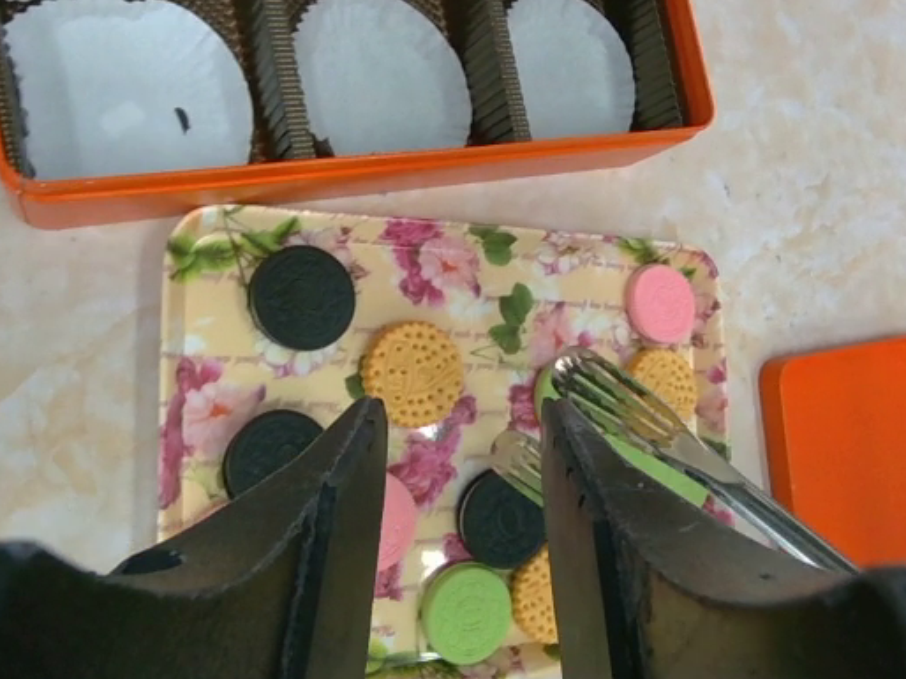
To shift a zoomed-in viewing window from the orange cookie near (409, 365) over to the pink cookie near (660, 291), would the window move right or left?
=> right
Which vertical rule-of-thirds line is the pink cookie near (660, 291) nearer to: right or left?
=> right
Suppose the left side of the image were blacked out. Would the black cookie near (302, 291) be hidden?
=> yes
